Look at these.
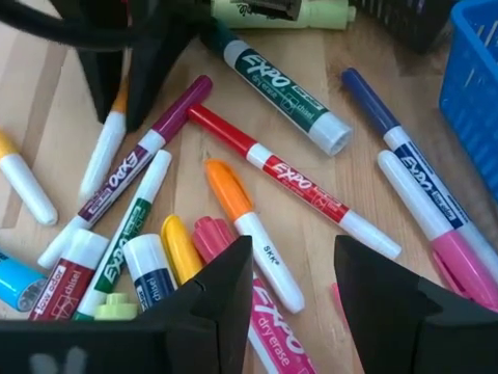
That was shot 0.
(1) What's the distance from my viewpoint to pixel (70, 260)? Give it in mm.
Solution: 161 mm
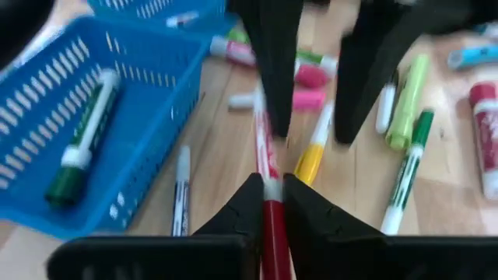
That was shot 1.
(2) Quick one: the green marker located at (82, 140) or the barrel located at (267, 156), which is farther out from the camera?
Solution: the green marker
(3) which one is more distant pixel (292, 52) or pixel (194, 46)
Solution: pixel (194, 46)
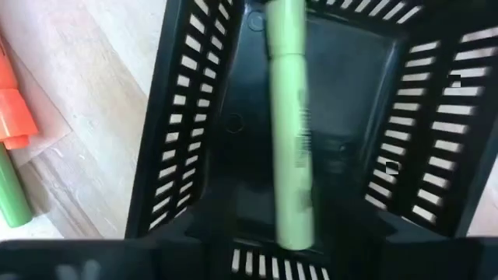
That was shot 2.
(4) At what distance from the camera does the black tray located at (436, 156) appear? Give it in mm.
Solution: 100 mm
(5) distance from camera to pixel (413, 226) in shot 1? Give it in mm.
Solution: 172 mm
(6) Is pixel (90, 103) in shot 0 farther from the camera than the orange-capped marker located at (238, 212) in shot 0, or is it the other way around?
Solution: pixel (90, 103) in shot 0
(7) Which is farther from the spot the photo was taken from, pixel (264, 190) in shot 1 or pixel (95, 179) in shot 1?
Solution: pixel (95, 179) in shot 1
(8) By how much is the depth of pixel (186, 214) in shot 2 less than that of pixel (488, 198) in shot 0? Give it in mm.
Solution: 92 mm
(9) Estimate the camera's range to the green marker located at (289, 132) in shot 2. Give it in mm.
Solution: 124 mm
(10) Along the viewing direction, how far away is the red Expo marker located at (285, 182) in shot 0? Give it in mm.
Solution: 174 mm
